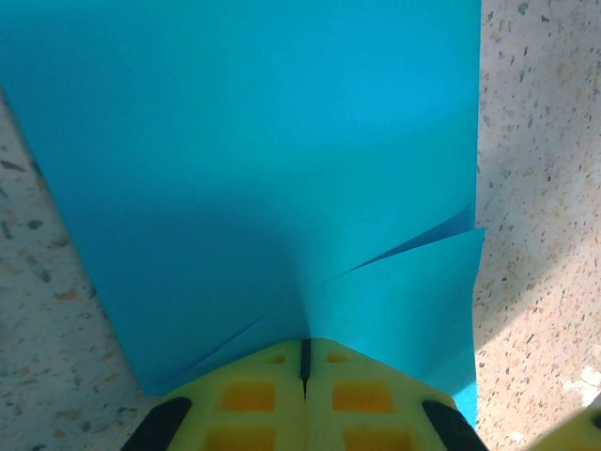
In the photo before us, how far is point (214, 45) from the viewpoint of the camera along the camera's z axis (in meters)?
0.066

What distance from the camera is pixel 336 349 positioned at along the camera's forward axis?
0.083m

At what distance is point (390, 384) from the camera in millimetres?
68

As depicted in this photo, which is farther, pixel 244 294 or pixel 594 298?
pixel 594 298

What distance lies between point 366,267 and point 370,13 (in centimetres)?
6.0

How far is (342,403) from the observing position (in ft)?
0.225

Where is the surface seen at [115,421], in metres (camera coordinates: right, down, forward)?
(-0.038, 0.040, 0.074)

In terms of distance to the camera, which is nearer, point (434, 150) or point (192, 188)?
point (192, 188)

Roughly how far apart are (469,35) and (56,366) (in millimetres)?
121

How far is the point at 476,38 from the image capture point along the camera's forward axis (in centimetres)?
9.8

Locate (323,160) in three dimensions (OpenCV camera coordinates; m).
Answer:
(0.005, -0.015, 0.083)

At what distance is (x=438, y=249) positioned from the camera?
0.111 m

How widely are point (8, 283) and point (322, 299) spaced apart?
64mm

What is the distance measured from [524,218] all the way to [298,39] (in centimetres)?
10.8

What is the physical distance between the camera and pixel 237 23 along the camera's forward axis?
0.067 meters

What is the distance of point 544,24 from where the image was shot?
0.111 m

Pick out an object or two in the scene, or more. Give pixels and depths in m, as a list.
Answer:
- teal paper (254, 160): 0.075 m

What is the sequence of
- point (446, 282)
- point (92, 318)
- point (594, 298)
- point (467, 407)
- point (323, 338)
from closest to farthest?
point (92, 318)
point (323, 338)
point (446, 282)
point (467, 407)
point (594, 298)
